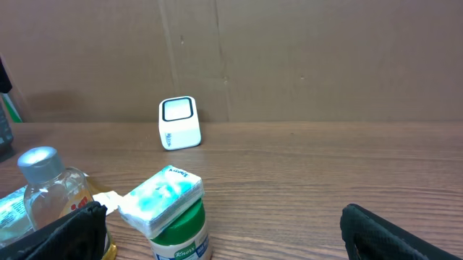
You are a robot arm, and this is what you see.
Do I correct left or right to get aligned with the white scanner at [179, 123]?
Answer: Left
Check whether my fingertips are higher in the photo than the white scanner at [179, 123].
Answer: No
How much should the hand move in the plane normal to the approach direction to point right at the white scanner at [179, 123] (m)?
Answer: Left: 0.115 meters / down: 0.135 meters
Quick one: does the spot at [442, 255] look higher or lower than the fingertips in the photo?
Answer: Lower
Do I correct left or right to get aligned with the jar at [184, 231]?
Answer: Left
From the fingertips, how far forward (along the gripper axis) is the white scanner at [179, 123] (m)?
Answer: 0.410 meters
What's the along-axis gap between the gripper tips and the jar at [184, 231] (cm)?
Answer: 9.6 centimeters
